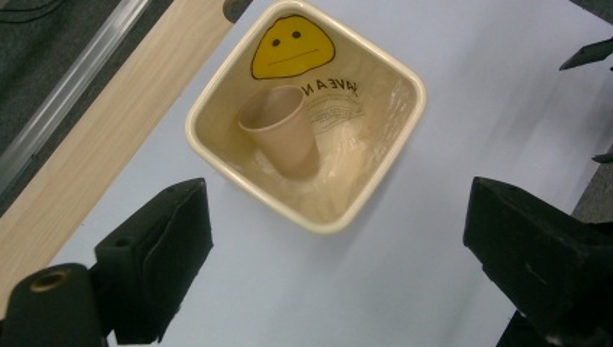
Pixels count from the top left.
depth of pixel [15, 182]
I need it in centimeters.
116.3
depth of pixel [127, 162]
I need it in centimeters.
41.2
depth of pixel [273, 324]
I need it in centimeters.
37.2
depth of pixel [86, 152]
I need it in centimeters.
41.6
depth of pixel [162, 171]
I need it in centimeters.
39.1
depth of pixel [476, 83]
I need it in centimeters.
40.5
